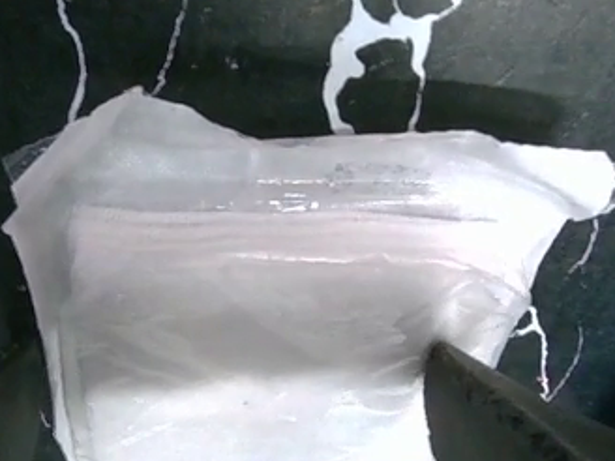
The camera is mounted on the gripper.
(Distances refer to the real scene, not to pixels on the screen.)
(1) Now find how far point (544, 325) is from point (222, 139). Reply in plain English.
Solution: The segment joining point (222, 139) and point (544, 325) has a length of 8.8cm.
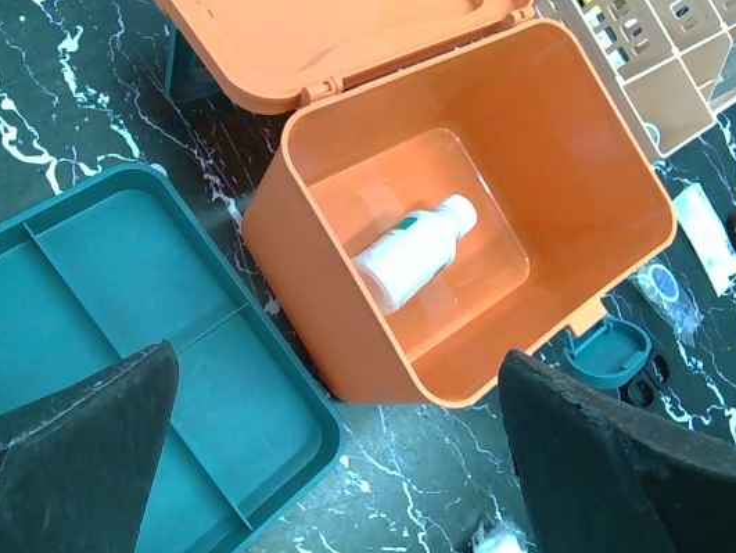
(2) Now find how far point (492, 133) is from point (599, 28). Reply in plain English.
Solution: The segment joining point (599, 28) and point (492, 133) has a length of 16.5cm.
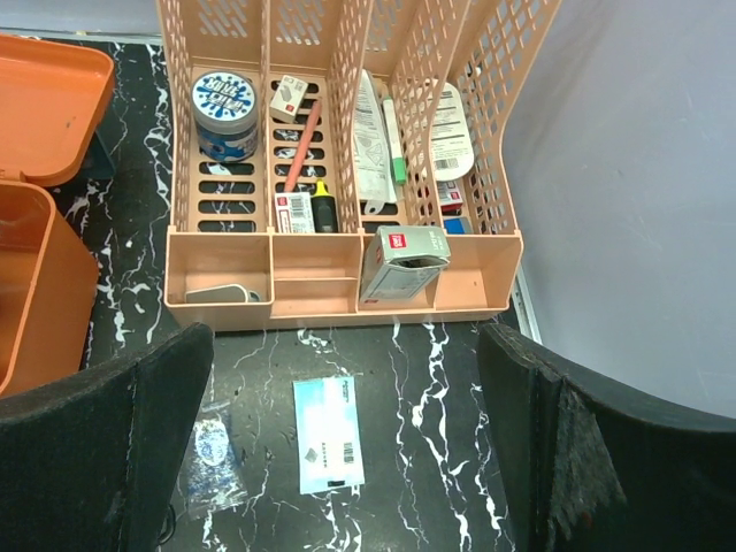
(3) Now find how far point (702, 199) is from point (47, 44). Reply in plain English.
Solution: The segment joining point (47, 44) and point (702, 199) has a length of 56.7cm.
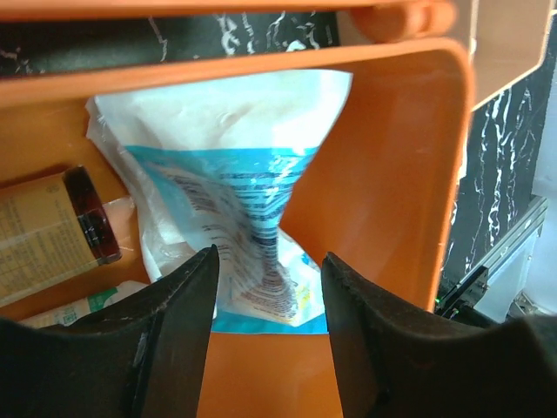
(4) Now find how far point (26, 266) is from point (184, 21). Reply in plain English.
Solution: The segment joining point (184, 21) and point (26, 266) has a length of 13.1cm.
